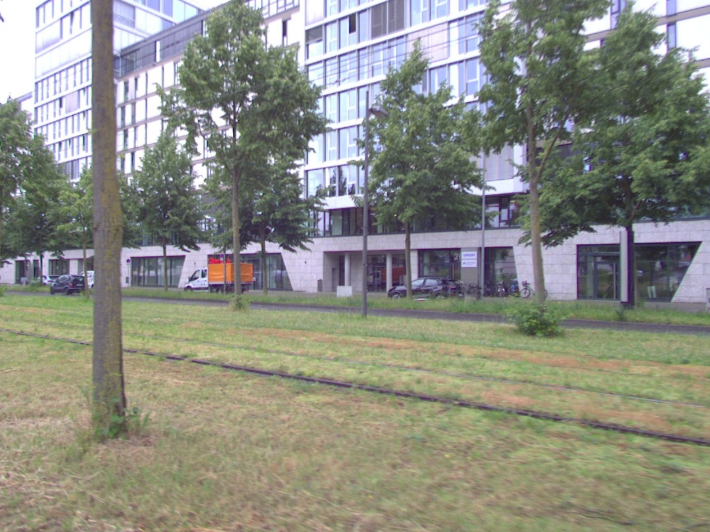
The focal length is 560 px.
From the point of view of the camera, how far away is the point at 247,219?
3401 cm

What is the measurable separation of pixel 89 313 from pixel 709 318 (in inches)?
765

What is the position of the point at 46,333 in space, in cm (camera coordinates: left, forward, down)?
(664, 1143, 142)

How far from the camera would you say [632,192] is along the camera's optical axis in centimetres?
2378

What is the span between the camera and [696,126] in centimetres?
2052

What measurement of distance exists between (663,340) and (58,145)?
252 ft

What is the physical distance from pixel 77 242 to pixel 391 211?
30.2 metres

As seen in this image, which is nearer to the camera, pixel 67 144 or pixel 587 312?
pixel 587 312

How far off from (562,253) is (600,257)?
14.6 feet

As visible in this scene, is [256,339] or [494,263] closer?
[256,339]

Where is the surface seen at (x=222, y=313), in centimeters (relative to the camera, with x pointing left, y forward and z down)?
(443, 1832, 153)

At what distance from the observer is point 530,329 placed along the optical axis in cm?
1331

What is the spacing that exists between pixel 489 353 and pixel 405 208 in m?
16.4

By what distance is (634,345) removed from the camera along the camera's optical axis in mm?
11018

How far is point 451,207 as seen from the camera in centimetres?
2639

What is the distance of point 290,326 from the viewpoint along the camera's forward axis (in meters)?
13.7

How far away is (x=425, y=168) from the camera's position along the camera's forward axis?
27.4 metres

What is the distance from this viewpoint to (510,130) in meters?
16.1

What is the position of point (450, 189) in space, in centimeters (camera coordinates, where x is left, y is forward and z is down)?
(-432, 2650, -346)

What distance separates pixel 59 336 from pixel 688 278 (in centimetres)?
3363

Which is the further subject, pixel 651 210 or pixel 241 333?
pixel 651 210

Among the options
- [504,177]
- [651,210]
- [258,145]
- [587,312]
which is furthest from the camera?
[504,177]

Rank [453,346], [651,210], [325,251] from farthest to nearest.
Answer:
1. [325,251]
2. [651,210]
3. [453,346]
